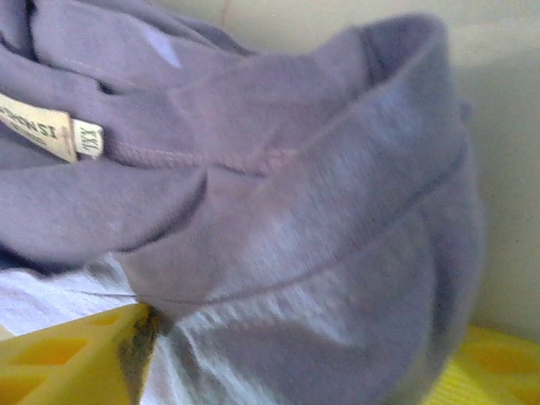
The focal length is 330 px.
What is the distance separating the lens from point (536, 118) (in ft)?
0.215

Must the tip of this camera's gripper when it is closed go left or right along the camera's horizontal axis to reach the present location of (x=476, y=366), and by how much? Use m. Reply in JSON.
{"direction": "right", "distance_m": 0.038}

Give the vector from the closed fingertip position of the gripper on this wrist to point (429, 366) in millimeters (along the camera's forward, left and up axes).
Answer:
(-22, -34, -2)

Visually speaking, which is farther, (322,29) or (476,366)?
(322,29)

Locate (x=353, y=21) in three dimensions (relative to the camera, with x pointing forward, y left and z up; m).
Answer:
(0.080, -0.021, 0.044)

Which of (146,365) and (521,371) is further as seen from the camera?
(146,365)

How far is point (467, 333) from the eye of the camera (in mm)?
74

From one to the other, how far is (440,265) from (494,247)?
0.017 meters

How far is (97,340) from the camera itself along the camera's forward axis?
0.070m

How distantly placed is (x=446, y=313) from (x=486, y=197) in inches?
1.07

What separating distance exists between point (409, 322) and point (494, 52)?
58 mm

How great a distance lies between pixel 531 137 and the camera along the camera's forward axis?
0.218 ft

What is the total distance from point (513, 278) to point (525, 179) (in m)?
0.023

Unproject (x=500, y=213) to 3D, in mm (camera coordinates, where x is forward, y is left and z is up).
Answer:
(72, -51, -2)

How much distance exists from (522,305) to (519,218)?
0.067ft

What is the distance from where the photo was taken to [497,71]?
6.7 cm

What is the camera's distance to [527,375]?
0.061m

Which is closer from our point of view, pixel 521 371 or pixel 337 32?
pixel 521 371

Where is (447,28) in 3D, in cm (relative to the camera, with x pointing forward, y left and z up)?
(7.0, -3.8, 3.7)

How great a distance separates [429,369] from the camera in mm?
71

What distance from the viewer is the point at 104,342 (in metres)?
0.070

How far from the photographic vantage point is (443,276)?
6.9cm

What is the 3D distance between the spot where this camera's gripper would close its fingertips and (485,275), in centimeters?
5.5

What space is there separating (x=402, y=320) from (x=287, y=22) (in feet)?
0.260
